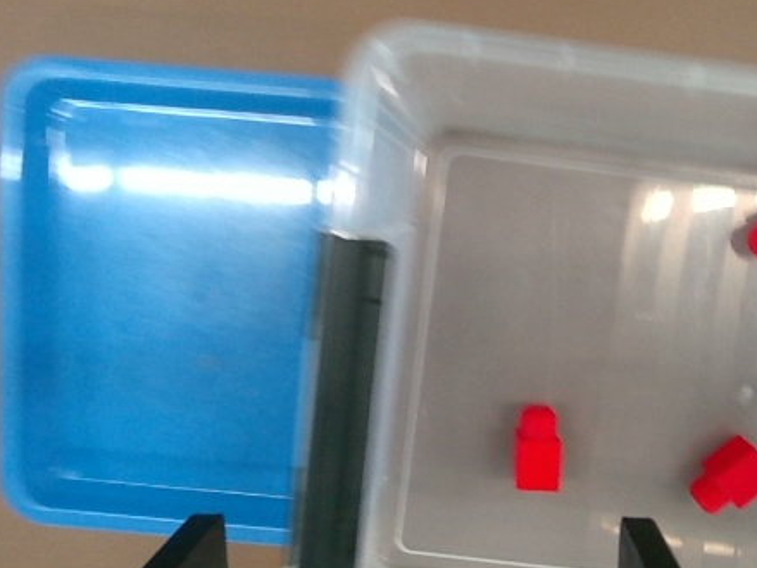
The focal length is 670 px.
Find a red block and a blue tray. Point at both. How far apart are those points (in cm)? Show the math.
Red block: pixel (537, 432), depth ≈ 47.4 cm
Blue tray: pixel (166, 190), depth ≈ 48.1 cm
Difference across the image ≈ 31.8 cm
Depth difference = 48.1 - 47.4 = 0.7 cm
Distance = sqrt(difference across the image^2 + depth difference^2) = sqrt(31.8^2 + 0.7^2) = 31.8 cm
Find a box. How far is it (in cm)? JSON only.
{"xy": [552, 195], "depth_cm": 48.3}
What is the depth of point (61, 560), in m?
0.51
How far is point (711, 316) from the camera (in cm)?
49.5
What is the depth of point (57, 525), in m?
0.51
